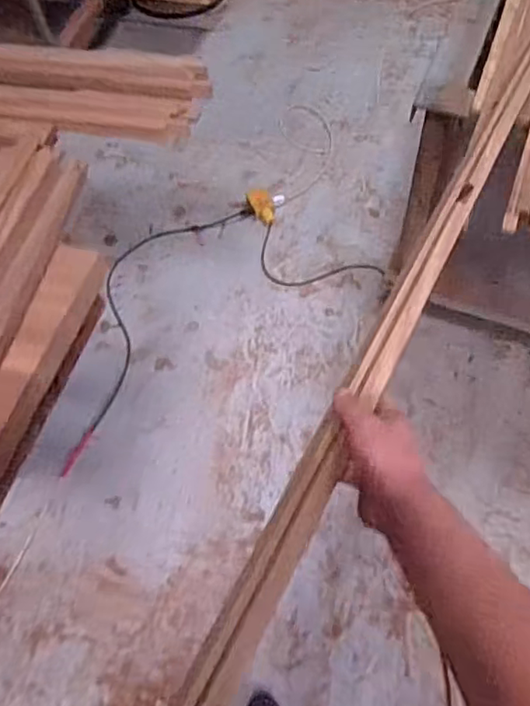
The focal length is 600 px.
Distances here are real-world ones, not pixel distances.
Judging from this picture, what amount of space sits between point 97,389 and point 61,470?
0.205 metres

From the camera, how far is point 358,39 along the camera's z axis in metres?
2.201

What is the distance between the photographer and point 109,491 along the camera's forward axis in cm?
148.0

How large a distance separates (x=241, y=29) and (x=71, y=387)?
61.96 inches

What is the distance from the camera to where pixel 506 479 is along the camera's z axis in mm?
1395

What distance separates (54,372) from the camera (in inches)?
28.49

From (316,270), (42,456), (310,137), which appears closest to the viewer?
(42,456)

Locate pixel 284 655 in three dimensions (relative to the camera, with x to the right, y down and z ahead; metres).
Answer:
(0.044, 0.582, 1.276)

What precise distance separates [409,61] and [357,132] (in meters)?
0.440

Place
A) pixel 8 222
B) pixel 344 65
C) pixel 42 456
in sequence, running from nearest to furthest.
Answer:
1. pixel 8 222
2. pixel 42 456
3. pixel 344 65

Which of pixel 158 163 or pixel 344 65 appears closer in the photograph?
pixel 158 163

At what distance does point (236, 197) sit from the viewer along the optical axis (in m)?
1.798

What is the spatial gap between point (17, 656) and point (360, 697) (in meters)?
0.682

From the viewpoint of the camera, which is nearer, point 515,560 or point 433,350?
point 515,560

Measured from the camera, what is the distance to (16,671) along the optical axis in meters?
1.330

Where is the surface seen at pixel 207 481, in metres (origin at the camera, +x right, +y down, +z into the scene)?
(-0.129, 0.288, 1.463)

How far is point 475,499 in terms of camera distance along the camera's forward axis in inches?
55.22

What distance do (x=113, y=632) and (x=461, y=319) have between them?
1096mm

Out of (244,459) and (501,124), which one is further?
(244,459)

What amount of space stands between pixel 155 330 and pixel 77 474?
38.9cm

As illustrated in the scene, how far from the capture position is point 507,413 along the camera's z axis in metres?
1.454

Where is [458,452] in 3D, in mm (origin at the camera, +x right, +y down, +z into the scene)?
(459, 231, 1436)

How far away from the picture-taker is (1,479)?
69.4 cm
